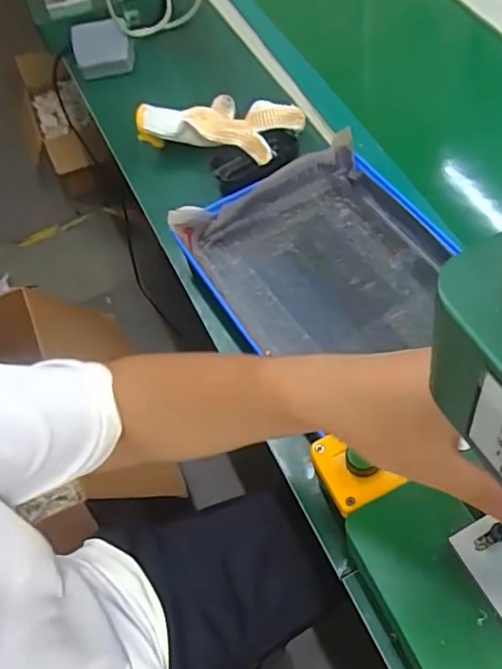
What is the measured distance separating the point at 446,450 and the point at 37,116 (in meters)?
1.96

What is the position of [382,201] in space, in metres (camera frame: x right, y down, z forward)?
(0.166, -0.145, 0.639)

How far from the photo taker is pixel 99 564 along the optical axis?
1.906 feet

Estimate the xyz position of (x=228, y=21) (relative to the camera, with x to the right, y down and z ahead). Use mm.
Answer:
(-9, -476, 976)

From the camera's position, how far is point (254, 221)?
663mm

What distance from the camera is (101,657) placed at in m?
0.45

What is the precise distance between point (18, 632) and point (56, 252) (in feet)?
5.11

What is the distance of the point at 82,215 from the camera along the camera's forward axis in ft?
6.29

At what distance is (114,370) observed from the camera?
438 millimetres

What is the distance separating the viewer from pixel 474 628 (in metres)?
0.30

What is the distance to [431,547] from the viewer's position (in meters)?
0.34

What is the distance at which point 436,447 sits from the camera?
0.801 feet

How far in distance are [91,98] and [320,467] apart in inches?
27.18

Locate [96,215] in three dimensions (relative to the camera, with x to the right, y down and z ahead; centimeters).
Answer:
(-43.4, -32.5, 188.4)

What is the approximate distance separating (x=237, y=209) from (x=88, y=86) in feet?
1.24

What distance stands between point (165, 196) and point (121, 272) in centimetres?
100.2

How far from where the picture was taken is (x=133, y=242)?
175.7cm

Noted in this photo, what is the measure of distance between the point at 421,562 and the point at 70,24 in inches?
35.55
